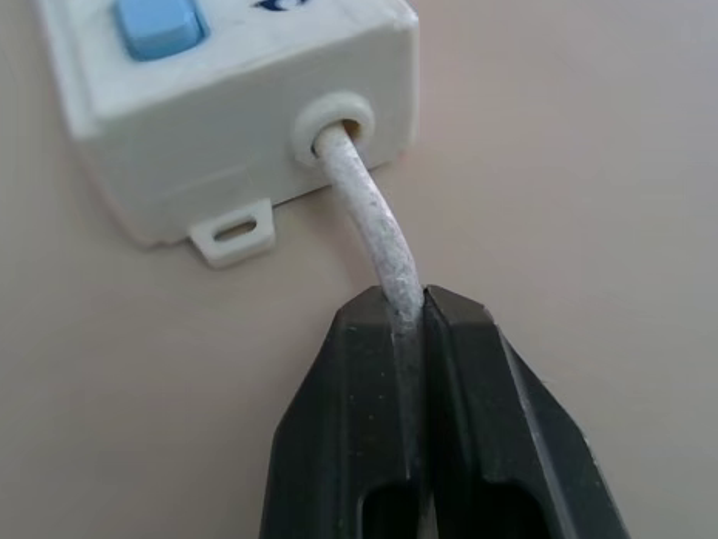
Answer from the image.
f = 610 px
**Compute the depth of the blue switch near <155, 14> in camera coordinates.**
The camera is 3.8 inches from the blue switch near <155, 14>.

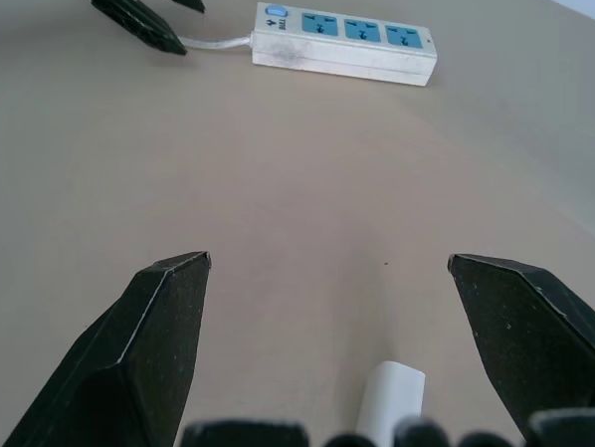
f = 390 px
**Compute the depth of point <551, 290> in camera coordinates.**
The camera is 2.7 inches from point <551, 290>.

